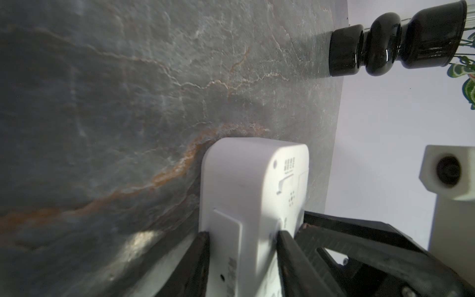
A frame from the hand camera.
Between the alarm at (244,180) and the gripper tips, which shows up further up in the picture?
The alarm at (244,180).
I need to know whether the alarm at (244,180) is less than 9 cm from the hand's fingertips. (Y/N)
Y.
